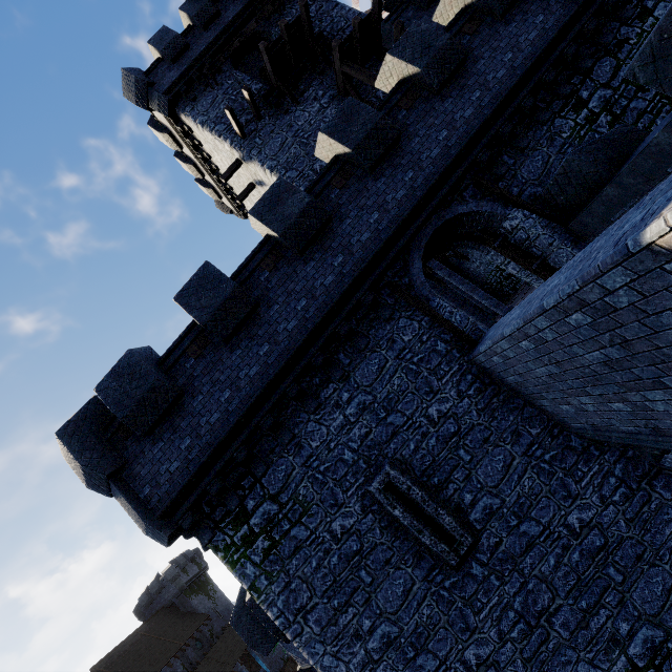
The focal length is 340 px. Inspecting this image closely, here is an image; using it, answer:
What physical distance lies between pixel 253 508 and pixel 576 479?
291 inches

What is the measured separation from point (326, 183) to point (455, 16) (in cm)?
655

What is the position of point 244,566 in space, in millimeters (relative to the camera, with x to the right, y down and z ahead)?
(-2174, 5453, 7949)

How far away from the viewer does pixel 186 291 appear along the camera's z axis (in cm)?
869

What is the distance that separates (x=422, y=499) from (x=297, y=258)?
21.6 feet

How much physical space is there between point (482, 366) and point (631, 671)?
20.7 feet

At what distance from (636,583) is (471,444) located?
12.9 feet

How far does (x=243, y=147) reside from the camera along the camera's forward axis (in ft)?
54.0

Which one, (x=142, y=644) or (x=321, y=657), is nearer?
(x=321, y=657)

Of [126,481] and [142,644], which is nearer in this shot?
[126,481]

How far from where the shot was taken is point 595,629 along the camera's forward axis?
22.0 ft

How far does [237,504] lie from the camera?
8.10 metres

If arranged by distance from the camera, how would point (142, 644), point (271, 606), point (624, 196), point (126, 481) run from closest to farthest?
point (624, 196) → point (271, 606) → point (126, 481) → point (142, 644)

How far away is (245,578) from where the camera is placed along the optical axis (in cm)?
797

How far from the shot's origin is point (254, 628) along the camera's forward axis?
12.7 metres

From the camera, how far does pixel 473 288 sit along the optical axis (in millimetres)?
15250

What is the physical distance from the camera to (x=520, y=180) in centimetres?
902

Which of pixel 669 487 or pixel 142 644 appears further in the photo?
pixel 142 644

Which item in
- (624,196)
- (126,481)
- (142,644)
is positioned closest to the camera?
(624,196)

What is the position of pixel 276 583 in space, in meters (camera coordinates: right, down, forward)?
(-1.37, 5.71, 7.76)

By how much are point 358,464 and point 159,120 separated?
876 inches

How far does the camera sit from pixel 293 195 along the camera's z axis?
8.82 meters

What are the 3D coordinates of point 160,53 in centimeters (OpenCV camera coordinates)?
(-923, -1486, 1764)
